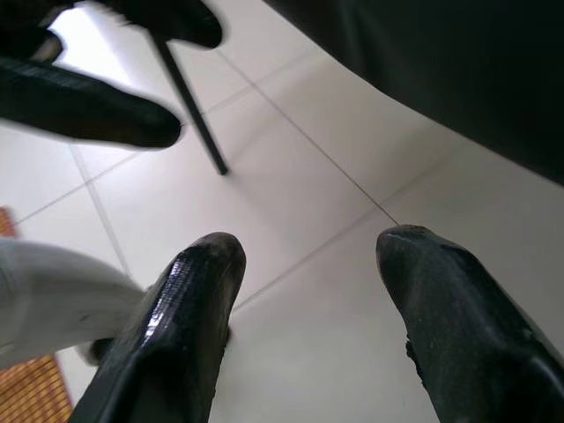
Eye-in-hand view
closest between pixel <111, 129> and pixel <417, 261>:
pixel <417, 261>
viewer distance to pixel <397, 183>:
0.847 m
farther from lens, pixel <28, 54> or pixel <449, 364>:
pixel <28, 54>
